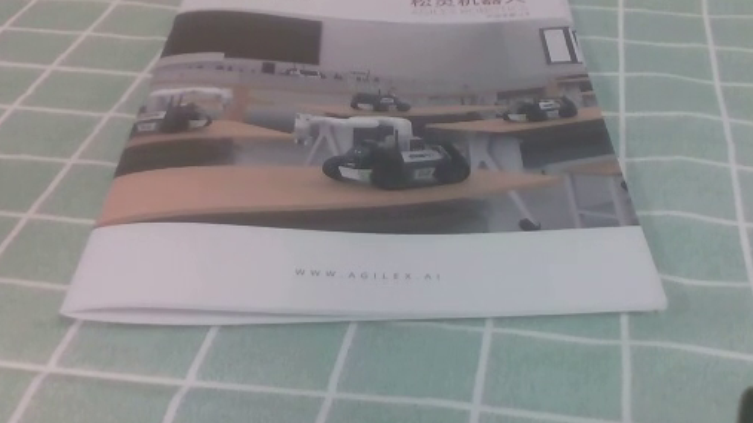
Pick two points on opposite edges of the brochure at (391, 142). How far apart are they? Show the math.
Actual size ≈ 21.6 cm
Endpoints: (124, 149), (611, 138)
Size in pixels = √((611 − 124)² + (149 − 138)²) = 487 px
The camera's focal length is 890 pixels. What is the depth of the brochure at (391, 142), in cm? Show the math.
Depth = focal length × actual size ÷ size in pixels = 890 × 21.6 ÷ 487 = 39.5 cm
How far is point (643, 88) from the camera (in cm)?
45.4
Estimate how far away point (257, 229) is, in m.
0.35
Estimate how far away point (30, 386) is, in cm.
29.8
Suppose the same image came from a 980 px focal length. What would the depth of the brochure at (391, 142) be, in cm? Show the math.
Depth = focal length × actual size ÷ size in pixels = 980 × 21.6 ÷ 487 = 43.5 cm
